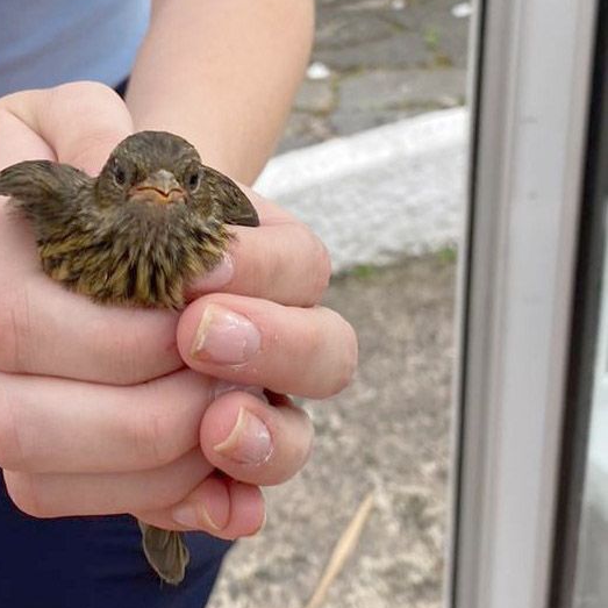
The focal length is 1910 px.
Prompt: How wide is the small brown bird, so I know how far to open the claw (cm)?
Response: 6.6 centimeters.

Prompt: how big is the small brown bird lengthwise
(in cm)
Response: 13.0 centimeters.

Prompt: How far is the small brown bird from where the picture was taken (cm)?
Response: 57.9 centimeters.

